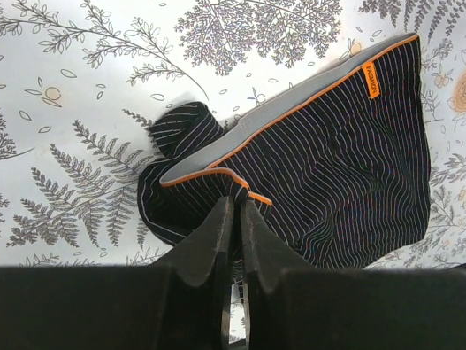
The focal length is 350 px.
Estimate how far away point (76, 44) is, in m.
0.188
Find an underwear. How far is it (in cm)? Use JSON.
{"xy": [330, 157], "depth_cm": 27.8}
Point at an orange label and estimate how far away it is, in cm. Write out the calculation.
Position in the image: (369, 68)
Opposite edges: (367, 63), (376, 97)
Span in the image = √((376 − 367)² + (97 − 63)²) = 35 px
True span ≈ 2.8 cm
Depth = focal length × true span / span in the image = 350 × 2.8 / 35 = 28.0 cm
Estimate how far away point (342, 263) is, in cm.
34.0
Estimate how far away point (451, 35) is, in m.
0.299
